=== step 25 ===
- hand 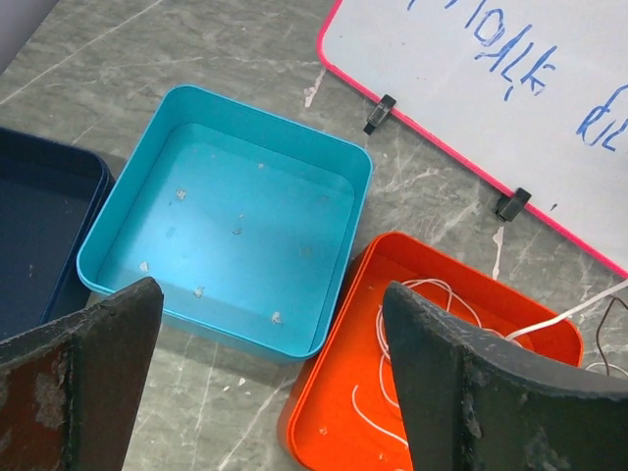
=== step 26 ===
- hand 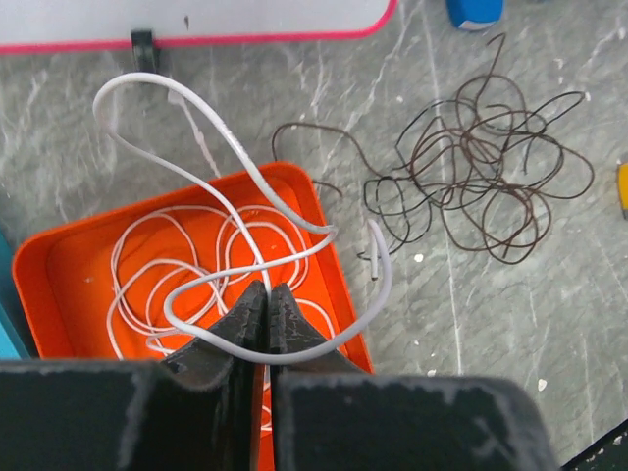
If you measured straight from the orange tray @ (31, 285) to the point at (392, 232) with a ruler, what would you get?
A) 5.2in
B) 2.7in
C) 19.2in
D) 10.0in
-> D)
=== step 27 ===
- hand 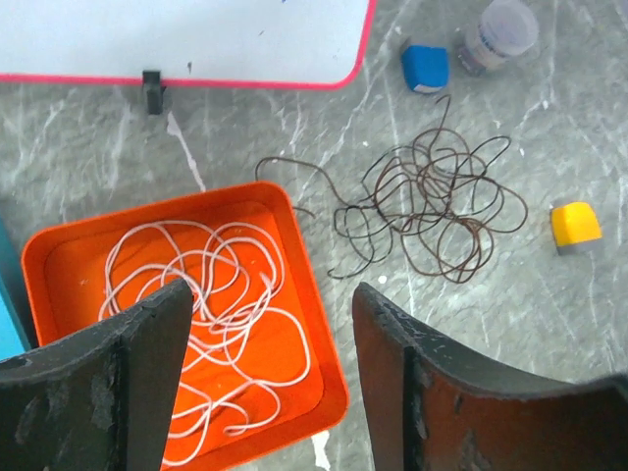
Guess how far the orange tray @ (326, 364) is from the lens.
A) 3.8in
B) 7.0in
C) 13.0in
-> C)
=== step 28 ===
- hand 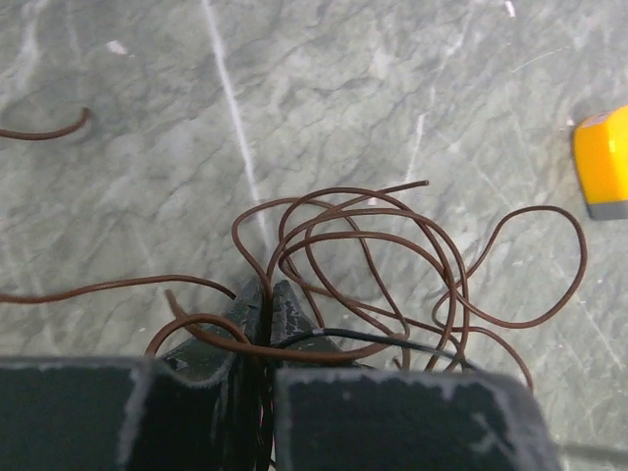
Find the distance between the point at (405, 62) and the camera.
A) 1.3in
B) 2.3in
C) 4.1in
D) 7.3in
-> D)
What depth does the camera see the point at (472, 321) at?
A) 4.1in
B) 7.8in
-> B)
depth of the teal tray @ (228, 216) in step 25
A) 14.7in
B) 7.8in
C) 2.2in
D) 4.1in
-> A)
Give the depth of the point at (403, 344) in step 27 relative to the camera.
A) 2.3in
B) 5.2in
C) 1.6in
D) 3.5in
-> D)
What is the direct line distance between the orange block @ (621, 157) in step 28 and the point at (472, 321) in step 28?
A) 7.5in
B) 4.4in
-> B)
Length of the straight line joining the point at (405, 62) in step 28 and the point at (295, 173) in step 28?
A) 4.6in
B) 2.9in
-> B)
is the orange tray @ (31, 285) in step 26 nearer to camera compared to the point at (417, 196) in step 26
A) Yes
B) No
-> A)
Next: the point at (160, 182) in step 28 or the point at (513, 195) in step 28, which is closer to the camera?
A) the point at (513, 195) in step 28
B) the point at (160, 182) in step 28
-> B)
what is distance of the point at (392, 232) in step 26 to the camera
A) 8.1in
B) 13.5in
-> B)
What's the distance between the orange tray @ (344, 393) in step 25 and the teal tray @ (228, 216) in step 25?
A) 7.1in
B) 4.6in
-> A)
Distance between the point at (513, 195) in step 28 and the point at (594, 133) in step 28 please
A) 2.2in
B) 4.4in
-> A)
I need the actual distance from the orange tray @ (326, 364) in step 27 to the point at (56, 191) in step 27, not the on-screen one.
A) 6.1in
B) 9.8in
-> B)
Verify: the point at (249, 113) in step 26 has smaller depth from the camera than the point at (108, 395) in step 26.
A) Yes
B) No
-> B)
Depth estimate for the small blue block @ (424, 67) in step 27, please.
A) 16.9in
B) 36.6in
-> A)
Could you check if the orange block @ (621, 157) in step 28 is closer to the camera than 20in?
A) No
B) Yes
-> B)
